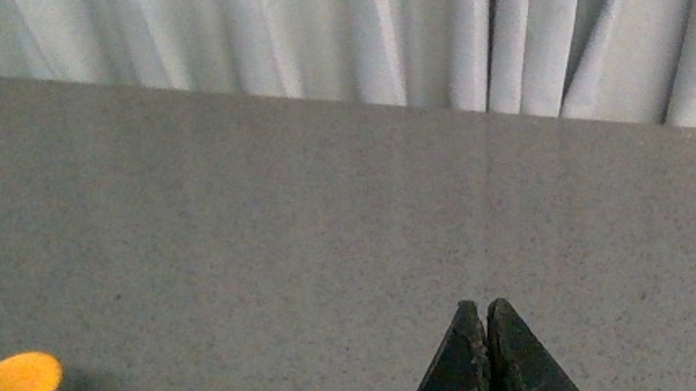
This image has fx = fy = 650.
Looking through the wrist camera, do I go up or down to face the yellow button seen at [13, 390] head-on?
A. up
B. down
B. down
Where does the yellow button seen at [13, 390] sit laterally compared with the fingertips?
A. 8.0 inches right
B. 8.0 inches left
B. 8.0 inches left
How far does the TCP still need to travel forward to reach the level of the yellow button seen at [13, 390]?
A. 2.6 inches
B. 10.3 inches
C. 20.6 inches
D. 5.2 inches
D. 5.2 inches
